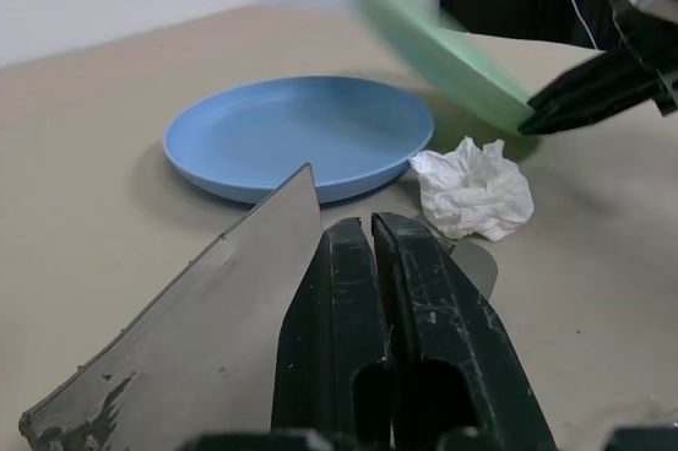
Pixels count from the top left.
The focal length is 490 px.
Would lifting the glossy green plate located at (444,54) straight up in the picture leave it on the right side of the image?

yes

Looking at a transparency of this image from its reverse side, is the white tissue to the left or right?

left

